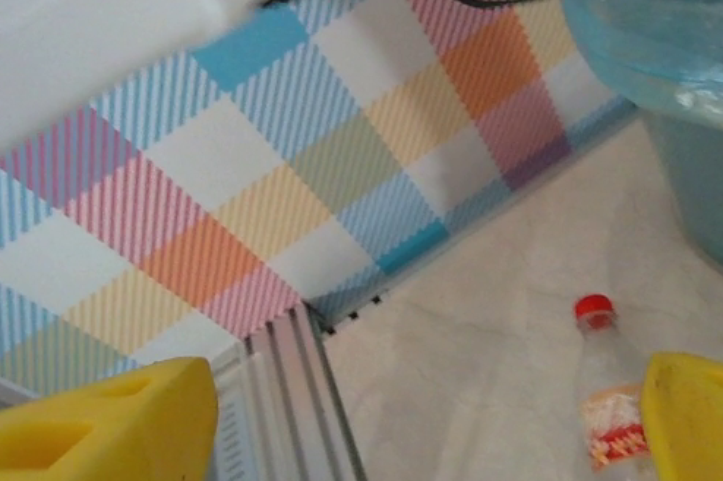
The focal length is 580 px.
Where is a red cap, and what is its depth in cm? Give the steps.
Location: (594, 304)
Edge pixels: (574, 311), (613, 311)
Apparent size = 613 - 574 = 39 px
True size ≈ 2.9 cm
Distance = focal length * true size / apparent size = 580 * 2.9 / 39 = 43.1 cm
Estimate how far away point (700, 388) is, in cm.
7.6
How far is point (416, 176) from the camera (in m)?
0.608
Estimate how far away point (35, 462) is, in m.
0.071
